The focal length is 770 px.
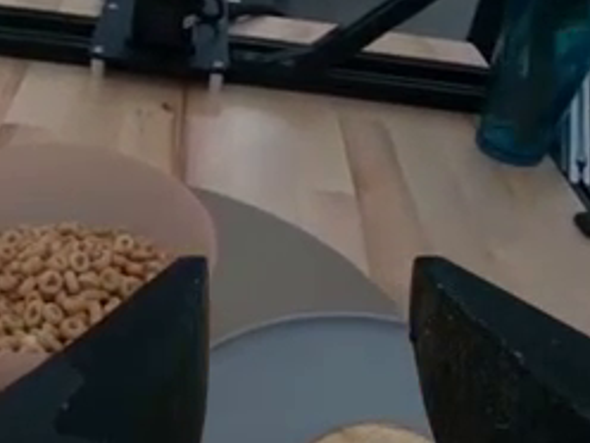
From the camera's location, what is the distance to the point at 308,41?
2.640ft

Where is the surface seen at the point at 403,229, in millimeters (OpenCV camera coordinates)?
(78, 5, 574)

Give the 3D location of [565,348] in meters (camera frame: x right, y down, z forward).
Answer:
(0.027, 0.012, 0.079)

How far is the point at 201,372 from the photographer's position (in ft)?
0.322

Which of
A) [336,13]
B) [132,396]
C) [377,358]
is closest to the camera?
[132,396]

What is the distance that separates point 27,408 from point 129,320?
0.065 feet

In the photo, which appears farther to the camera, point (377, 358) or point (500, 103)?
point (500, 103)

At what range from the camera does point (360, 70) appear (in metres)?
0.754

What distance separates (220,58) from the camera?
0.700 m

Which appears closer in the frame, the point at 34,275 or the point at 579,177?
the point at 34,275

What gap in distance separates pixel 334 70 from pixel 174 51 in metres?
0.154

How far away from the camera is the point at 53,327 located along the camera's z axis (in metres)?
0.361

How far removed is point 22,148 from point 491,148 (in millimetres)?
418

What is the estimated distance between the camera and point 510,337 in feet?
0.266

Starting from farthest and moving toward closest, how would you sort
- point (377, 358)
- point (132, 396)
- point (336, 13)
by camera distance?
1. point (336, 13)
2. point (377, 358)
3. point (132, 396)

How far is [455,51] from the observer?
85.4cm

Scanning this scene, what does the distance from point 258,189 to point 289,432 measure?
228 millimetres

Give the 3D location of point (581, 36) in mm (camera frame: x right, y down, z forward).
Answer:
(230, -149, 624)

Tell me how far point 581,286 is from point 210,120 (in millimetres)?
321

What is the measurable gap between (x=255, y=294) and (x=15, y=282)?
0.511ft

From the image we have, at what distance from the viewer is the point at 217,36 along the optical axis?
0.713 meters

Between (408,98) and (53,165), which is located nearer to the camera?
(53,165)

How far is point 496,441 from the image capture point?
0.082m
